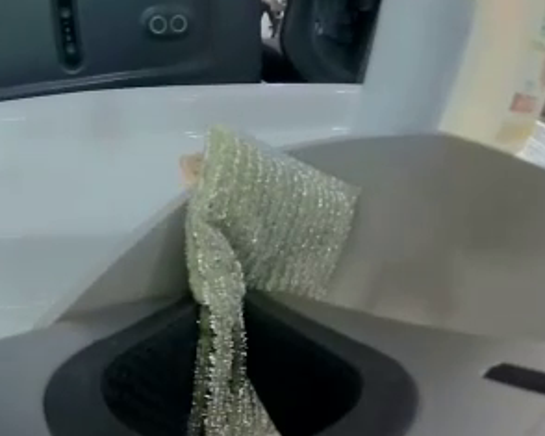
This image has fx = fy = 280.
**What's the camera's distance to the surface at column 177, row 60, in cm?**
29.5 cm

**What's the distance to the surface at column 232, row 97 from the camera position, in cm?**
18.5 cm

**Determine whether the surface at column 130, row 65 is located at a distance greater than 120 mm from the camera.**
yes

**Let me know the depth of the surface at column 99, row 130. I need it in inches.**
5.6 in

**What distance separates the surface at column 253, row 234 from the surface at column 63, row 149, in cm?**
11.9 cm

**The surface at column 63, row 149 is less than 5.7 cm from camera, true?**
no

